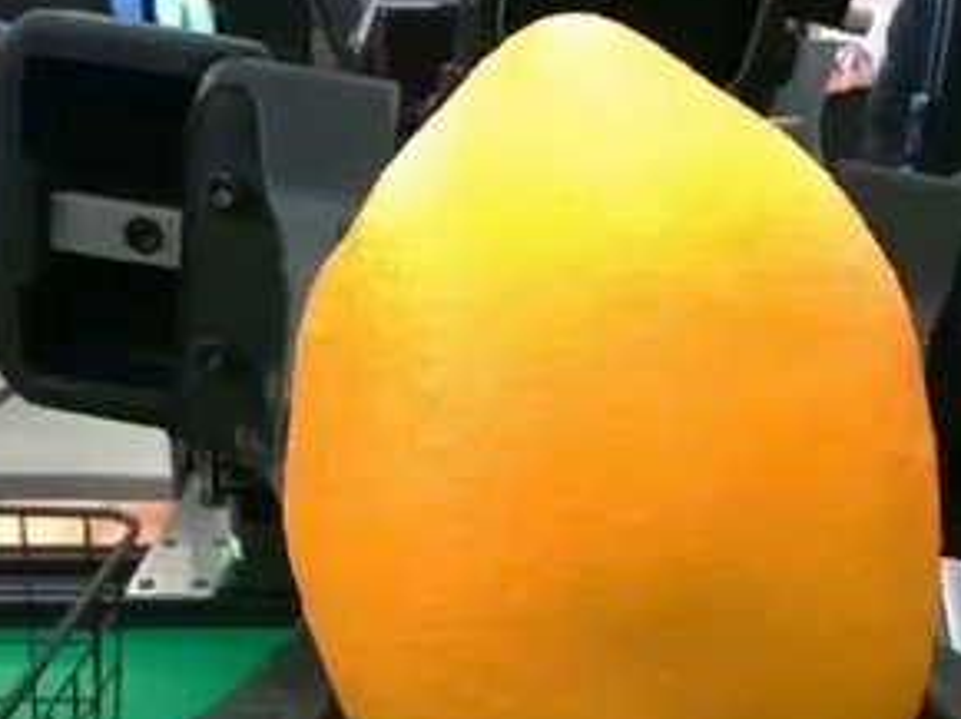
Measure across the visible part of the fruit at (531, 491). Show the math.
Actual span ≈ 5.0 cm
Endpoints: (286, 534), (929, 422)
Span in pixels = √((929 − 286)² + (534 − 422)²) = 653 px
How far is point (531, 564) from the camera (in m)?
0.073
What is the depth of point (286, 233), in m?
0.159
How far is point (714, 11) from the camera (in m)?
0.186
